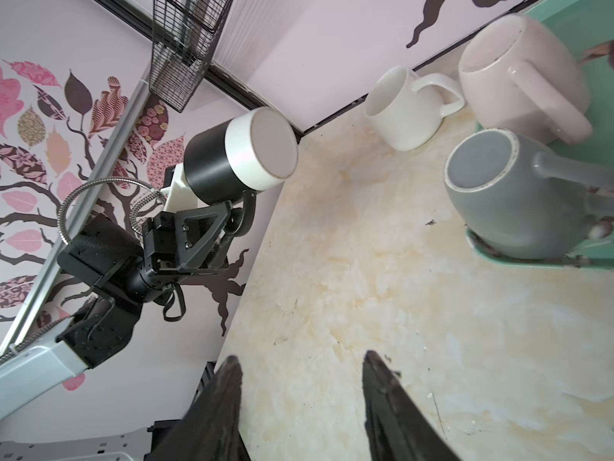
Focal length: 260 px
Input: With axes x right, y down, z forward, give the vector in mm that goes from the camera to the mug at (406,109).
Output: 147, -141, 355
